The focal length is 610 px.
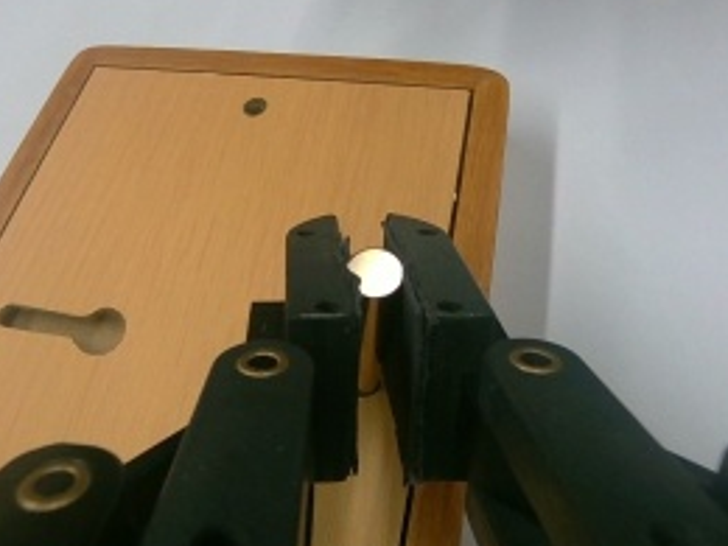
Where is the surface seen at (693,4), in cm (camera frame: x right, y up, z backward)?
(9.1, 7.5, -17.7)

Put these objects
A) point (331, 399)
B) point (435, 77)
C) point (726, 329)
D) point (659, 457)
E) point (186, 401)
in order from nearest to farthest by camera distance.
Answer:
point (659, 457) < point (331, 399) < point (186, 401) < point (726, 329) < point (435, 77)

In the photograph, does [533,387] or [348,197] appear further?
[348,197]

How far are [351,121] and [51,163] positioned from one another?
2.86 inches

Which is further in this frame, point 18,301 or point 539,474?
point 18,301

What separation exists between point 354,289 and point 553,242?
0.257 feet

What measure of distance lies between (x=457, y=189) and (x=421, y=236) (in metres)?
0.030

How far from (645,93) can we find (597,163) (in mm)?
26

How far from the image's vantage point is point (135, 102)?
6.03 inches

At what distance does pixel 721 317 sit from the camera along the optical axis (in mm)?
128

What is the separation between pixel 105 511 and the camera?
5.4 centimetres

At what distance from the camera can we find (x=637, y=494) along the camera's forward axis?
5.7 centimetres

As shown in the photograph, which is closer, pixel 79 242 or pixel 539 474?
pixel 539 474

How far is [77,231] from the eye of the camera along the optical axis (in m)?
0.129

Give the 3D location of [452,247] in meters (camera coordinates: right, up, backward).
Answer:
(0.014, 0.004, -0.102)

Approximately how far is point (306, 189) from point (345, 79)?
37 mm

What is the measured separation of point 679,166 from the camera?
0.494ft

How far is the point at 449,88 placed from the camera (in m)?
0.149

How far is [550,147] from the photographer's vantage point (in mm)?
166

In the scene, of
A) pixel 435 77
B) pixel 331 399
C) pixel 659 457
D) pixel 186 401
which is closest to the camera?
pixel 659 457

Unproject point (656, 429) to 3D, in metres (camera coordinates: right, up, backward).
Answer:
(0.056, -0.030, -0.120)

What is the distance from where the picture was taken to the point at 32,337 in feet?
0.372

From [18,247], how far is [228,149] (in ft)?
0.168
